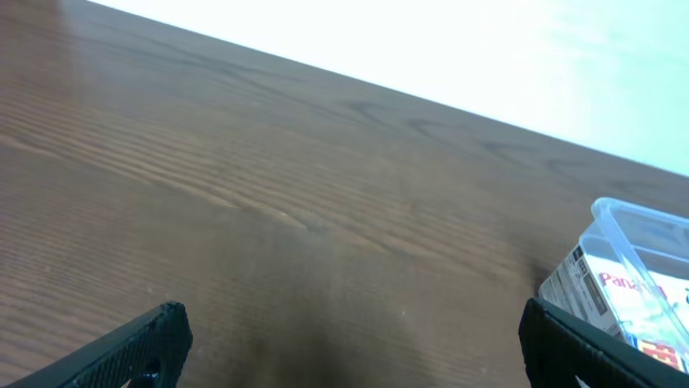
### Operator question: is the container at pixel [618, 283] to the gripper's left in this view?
no

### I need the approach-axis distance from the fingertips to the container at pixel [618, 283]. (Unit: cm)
12.3 centimetres

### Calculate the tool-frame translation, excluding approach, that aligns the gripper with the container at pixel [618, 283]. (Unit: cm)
right by 19.3 centimetres, then down by 9.3 centimetres

